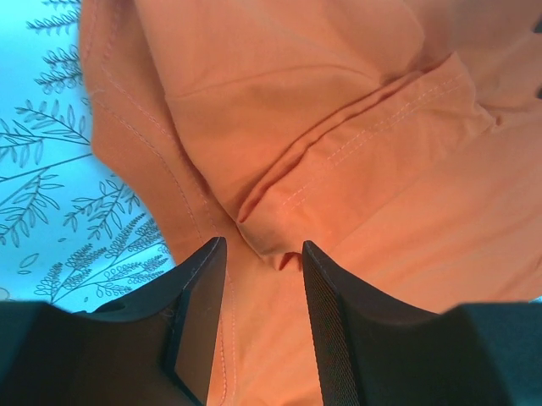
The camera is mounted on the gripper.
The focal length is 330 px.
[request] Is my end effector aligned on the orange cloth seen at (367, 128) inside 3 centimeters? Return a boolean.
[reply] False
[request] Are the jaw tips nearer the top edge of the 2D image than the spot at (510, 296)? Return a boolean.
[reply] True.
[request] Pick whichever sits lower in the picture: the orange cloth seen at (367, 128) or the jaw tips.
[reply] The jaw tips.
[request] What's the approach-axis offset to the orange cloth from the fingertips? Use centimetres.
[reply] 6.2 centimeters.
